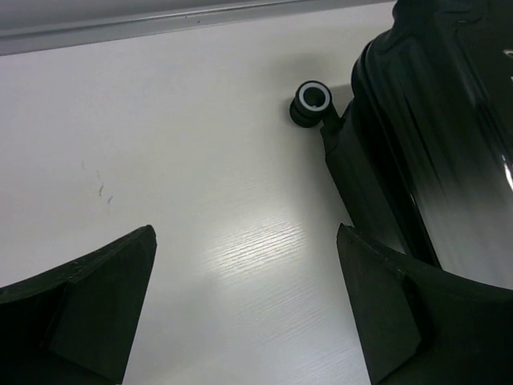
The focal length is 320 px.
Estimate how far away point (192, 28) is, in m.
0.498
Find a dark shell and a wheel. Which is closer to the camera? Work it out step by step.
Dark shell: pixel (433, 137), depth ≈ 30.0 cm
Wheel: pixel (311, 98), depth ≈ 46.3 cm
Compare the depths: 30.0 < 46.3
Answer: dark shell
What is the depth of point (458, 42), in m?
0.292
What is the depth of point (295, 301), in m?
0.419
